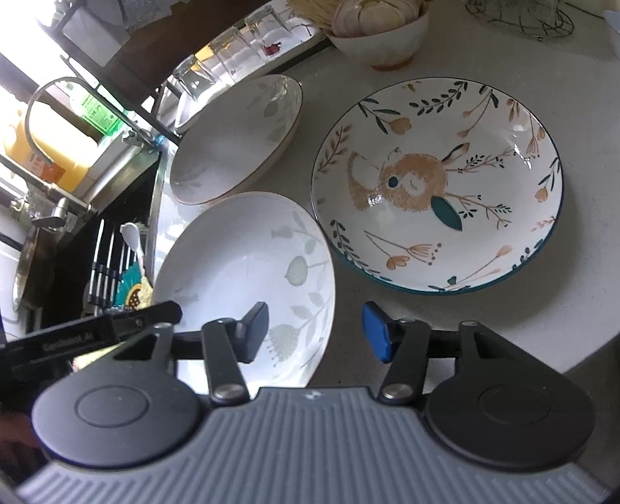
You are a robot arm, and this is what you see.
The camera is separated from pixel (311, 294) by 197 millimetres.
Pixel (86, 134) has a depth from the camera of 566 millimetres.
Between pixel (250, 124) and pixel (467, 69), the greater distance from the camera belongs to pixel (250, 124).
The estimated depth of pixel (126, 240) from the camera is 472 millimetres.
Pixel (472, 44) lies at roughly 241 millimetres from the camera.
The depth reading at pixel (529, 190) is 152 millimetres.
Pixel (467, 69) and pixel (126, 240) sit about 607 millimetres from each other.
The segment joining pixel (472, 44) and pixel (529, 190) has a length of 219 millimetres.
